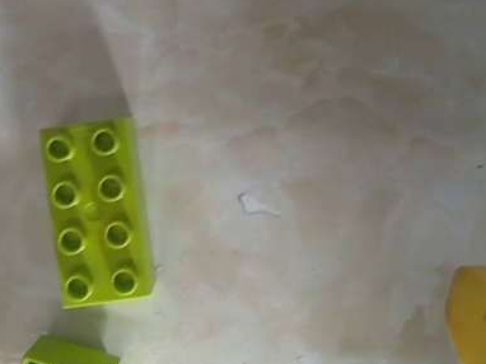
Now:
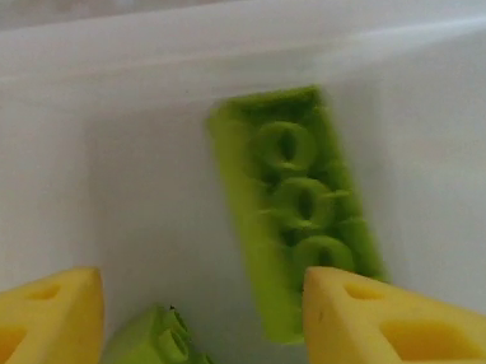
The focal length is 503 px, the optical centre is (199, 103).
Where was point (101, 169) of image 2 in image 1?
out of view
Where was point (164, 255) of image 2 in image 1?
out of view
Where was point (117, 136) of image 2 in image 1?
out of view
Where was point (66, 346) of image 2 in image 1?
on the gripper
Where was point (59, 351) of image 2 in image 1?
on the gripper
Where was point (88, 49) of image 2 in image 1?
out of view
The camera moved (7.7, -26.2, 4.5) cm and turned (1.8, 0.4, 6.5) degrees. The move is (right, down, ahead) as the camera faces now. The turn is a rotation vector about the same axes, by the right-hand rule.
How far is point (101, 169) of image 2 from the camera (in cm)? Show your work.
Match in image 1: out of view, so can't triangulate
Depth by eye ≈ 16.8 cm
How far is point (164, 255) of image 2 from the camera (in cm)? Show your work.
Match in image 1: out of view, so can't triangulate
Depth by eye ≈ 16.5 cm
